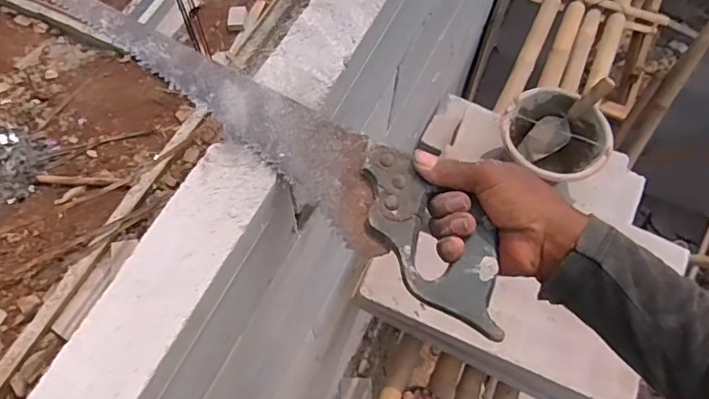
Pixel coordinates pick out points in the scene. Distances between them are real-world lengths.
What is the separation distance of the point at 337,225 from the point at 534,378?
93.8 centimetres

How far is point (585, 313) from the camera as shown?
38.1 centimetres

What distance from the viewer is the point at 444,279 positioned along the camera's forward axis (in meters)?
0.39

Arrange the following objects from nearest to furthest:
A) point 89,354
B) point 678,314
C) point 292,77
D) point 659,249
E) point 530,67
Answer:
point 678,314 < point 89,354 < point 292,77 < point 659,249 < point 530,67

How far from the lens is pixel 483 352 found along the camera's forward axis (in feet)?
3.94

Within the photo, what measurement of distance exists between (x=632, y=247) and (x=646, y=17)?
82.66 inches

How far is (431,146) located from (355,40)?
1.03 metres

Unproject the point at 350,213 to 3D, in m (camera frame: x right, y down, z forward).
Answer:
(-0.004, 0.011, 0.426)

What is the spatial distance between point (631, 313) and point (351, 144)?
0.791 ft

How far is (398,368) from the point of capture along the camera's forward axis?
4.751 feet

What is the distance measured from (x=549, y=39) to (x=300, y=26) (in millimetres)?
1584

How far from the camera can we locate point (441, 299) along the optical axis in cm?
38.4

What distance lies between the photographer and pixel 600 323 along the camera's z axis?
0.38 metres

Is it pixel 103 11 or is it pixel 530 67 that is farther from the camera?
pixel 530 67

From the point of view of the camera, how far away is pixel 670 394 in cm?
35.6

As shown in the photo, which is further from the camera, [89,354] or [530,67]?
[530,67]

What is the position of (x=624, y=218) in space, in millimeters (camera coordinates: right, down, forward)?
(708, 47, 1394)

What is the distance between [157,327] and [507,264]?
0.899ft

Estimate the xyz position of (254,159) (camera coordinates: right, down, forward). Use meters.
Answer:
(-0.091, -0.037, 0.454)

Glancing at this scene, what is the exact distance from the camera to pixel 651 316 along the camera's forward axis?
1.155ft

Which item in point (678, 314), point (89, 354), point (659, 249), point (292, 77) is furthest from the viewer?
point (659, 249)

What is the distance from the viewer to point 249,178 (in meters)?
0.45
